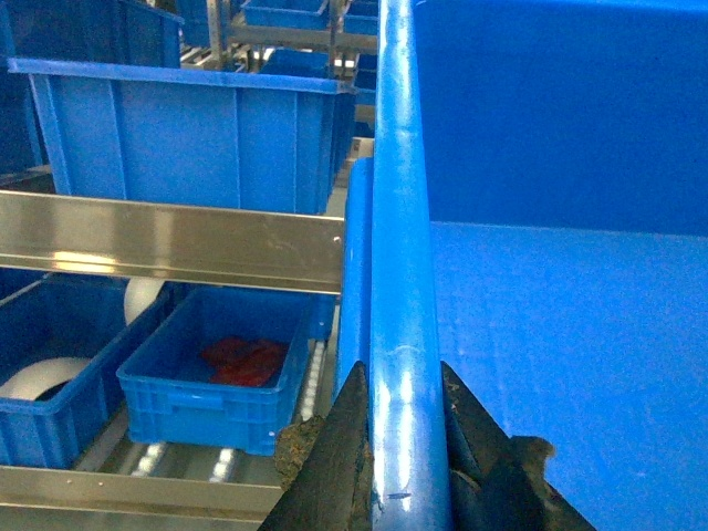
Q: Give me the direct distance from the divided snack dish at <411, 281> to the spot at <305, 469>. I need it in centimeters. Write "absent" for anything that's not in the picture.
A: absent
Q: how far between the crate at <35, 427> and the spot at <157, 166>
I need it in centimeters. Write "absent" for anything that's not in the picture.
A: 53.7
